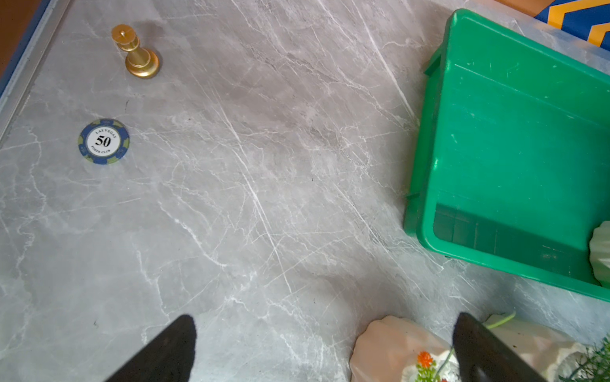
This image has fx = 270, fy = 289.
In terms of distance to the camera, which is greater: the spot at 437,21 or the spot at 42,112?
A. the spot at 42,112
B. the spot at 437,21
B. the spot at 437,21
Find the distance between the spot at 487,64 and the camera.
A. 6.8 in
B. 22.1 in
C. 12.3 in
D. 39.8 in
C. 12.3 in
How far is it from the spot at 437,21 over to the spot at 185,222?
A. 15.3 in
B. 4.1 in
C. 7.9 in
D. 29.5 in
A. 15.3 in
